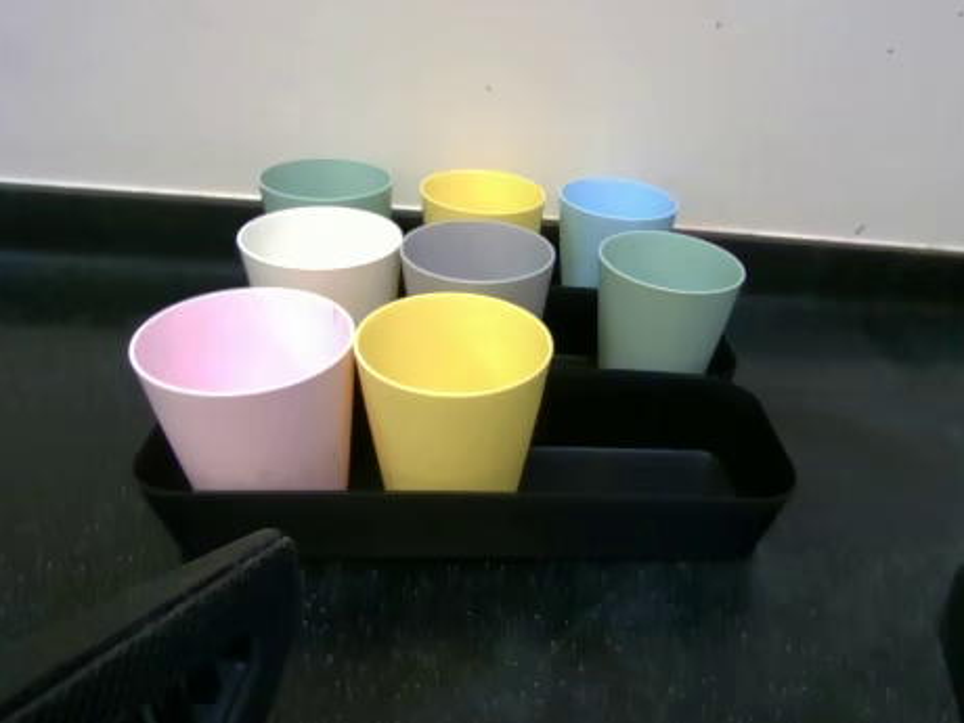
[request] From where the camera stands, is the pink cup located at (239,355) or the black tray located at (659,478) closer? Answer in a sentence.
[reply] Of the pink cup located at (239,355) and the black tray located at (659,478), the lower depth value goes to the pink cup.
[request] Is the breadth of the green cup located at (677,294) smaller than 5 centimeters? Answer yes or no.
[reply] No
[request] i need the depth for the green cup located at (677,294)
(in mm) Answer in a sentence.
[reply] The distance from the camera to the green cup located at (677,294) is 317 millimeters.
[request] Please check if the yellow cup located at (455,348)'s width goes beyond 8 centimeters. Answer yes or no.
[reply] No
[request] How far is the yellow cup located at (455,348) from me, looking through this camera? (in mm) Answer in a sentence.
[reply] The distance from the camera to the yellow cup located at (455,348) is 290 millimeters.
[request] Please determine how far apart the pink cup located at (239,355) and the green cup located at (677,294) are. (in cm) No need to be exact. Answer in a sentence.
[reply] The real-world distance between the pink cup located at (239,355) and the green cup located at (677,294) is approximately 19 centimeters.
